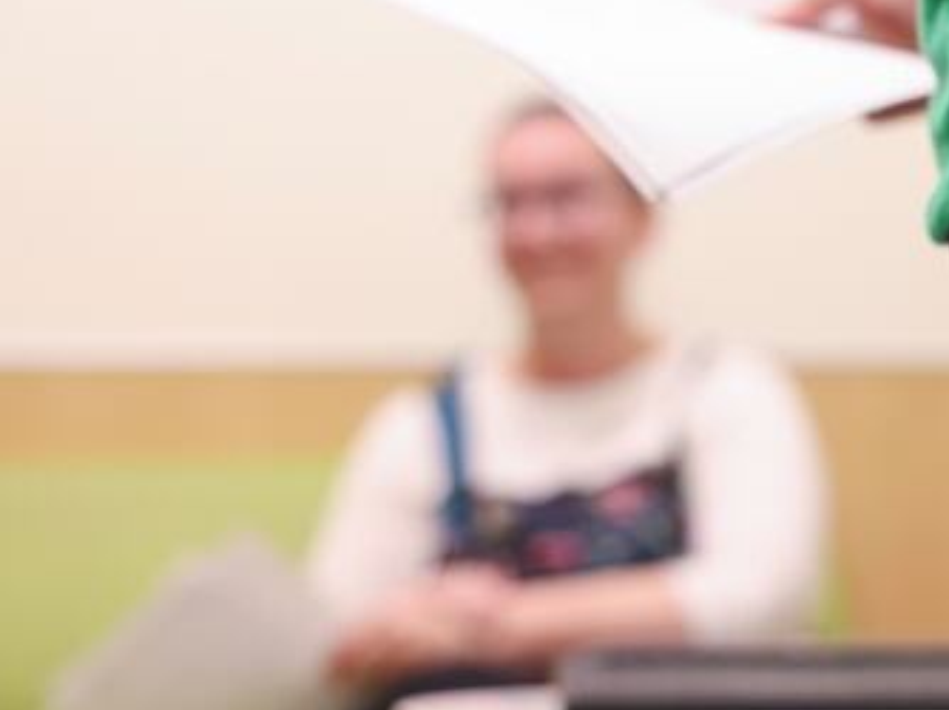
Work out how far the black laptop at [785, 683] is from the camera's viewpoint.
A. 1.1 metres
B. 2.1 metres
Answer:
B
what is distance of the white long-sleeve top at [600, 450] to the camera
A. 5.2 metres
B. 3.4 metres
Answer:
B
